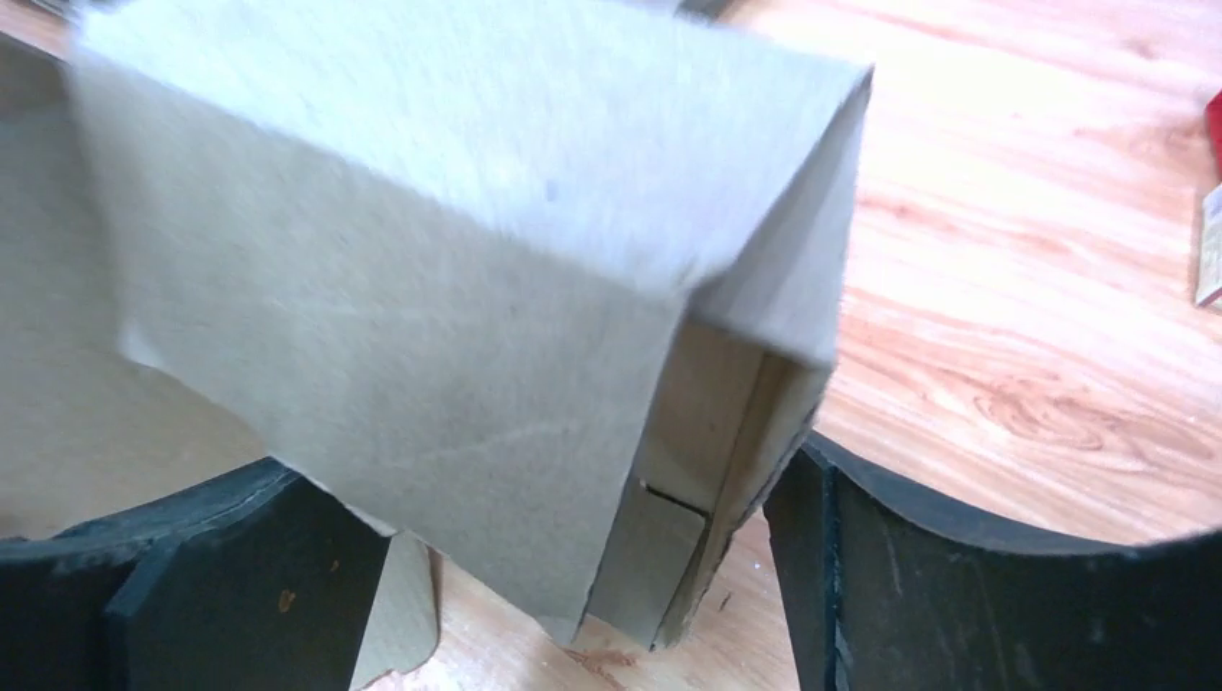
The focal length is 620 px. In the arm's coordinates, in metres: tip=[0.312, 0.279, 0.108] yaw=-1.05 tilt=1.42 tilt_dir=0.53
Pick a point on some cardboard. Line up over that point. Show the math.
Cardboard: pixel (116, 438)
Where the gripper would land: (580, 416)
Gap right in the picture ≈ -0.095 m
Gap up in the picture ≈ -0.012 m
Picture right, in the arm's axes = (cos(yaw), sin(yaw)) = (cos(-1.05), sin(-1.05)) = (0.498, -0.867)
Picture up, in the arm's axes = (-sin(yaw), cos(yaw)) = (0.867, 0.498)
Move = gap right * picture right + gap up * picture up = -0.095 * (0.498, -0.867) + (-0.012) * (0.867, 0.498) = (-0.058, 0.076) m
Goal = tip + move = (0.312, 0.279) + (-0.058, 0.076) = (0.254, 0.355) m
Length of the move = sqrt((-0.058)^2 + 0.076^2) = 0.096 m
Lined up already (within 0.02 m)? 0.096 >= 0.02, so no
